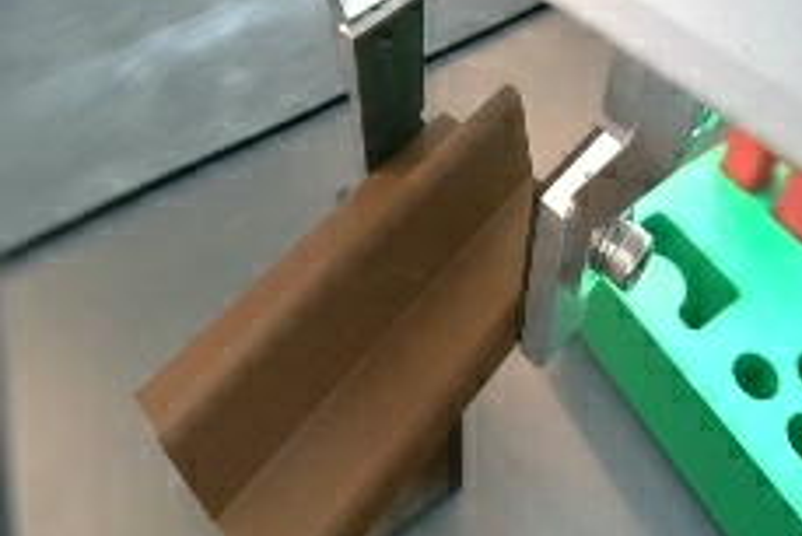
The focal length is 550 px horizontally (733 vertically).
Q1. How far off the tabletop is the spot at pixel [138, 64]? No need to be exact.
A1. Its height is 5 centimetres.

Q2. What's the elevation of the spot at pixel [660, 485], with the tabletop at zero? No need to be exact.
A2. Its height is 0 centimetres.

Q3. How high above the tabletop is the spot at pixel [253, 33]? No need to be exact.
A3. Its height is 5 centimetres.

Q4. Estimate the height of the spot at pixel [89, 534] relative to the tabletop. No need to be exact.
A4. Its height is 0 centimetres.

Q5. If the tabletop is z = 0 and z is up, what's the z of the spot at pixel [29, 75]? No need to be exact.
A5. Its height is 6 centimetres.

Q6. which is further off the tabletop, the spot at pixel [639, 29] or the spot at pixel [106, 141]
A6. It's the spot at pixel [639, 29].

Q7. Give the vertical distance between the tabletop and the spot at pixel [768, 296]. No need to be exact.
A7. Its height is 5 centimetres.

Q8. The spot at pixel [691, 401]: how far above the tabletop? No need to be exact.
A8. It's 4 centimetres up.

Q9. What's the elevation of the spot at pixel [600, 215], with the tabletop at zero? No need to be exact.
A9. Its height is 20 centimetres.

